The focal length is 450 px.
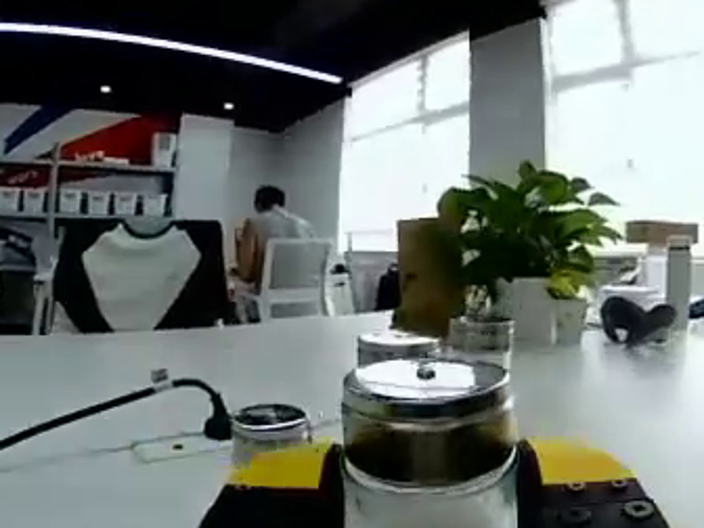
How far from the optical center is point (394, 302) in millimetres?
1651

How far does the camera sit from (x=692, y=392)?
41.5 cm

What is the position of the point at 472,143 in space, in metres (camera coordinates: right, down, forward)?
(0.835, -0.855, 2.947)

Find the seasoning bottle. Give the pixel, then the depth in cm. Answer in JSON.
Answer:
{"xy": [428, 501], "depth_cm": 9.0}

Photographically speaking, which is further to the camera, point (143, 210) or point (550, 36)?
point (143, 210)

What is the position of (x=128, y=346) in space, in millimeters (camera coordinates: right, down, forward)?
(-422, 153, 738)

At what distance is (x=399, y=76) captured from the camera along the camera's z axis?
3.719 meters

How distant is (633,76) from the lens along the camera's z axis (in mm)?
1948

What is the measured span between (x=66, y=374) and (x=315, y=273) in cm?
205.2

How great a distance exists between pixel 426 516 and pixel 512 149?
113.04 inches

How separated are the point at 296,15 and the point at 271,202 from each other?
1.780 metres

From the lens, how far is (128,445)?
349 millimetres

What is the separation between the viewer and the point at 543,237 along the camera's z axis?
0.792 meters

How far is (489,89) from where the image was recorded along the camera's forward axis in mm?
2812

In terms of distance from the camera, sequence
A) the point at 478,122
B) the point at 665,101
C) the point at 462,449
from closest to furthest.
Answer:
the point at 462,449
the point at 665,101
the point at 478,122

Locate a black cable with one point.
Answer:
[7, 441]

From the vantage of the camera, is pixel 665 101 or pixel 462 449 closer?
pixel 462 449

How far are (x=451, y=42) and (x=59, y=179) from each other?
13.625 ft

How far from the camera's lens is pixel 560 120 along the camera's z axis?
94.05 inches

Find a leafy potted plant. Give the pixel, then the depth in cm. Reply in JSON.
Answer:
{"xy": [520, 239], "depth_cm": 81.0}
